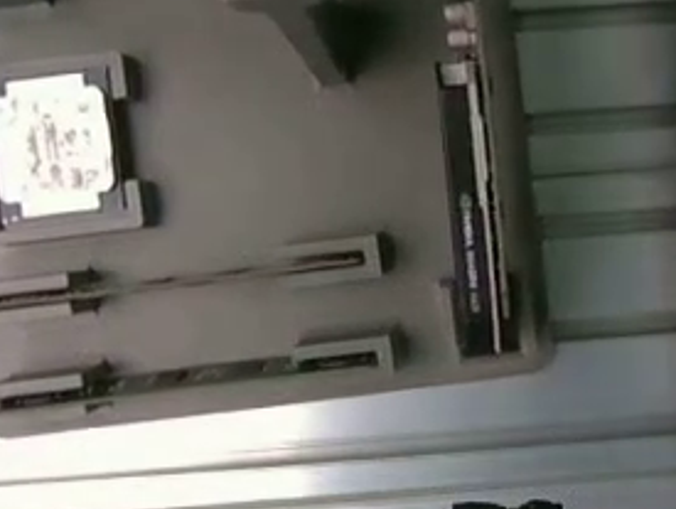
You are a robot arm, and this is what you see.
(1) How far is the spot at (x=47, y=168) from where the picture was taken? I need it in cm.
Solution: 36.1
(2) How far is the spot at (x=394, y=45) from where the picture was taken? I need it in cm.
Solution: 35.8
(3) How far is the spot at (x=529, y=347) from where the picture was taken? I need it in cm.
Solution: 32.3
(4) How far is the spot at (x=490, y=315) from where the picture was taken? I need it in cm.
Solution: 29.0
